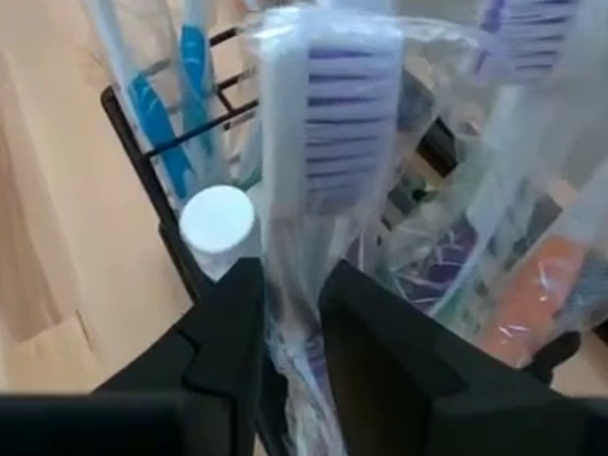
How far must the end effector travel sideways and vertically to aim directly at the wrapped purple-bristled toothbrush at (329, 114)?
The offset is 0.2cm right and 3.7cm up.

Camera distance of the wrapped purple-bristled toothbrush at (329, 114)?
That's 7.9cm.

